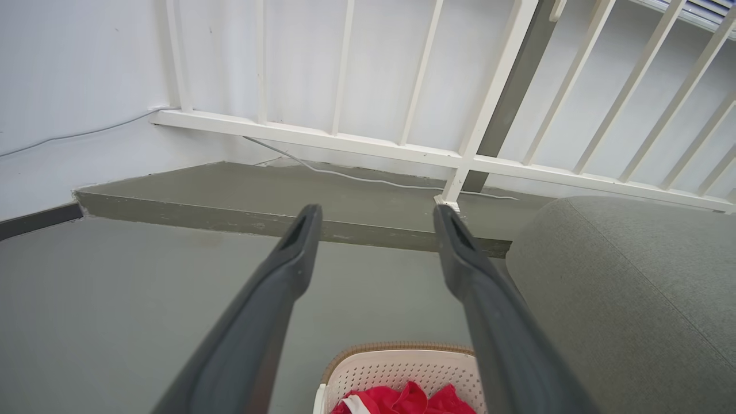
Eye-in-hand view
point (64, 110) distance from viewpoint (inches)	22.1
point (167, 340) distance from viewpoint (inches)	19.7
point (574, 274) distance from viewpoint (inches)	19.2
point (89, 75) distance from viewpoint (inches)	22.2
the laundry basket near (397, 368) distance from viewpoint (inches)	18.0
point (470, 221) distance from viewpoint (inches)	34.3
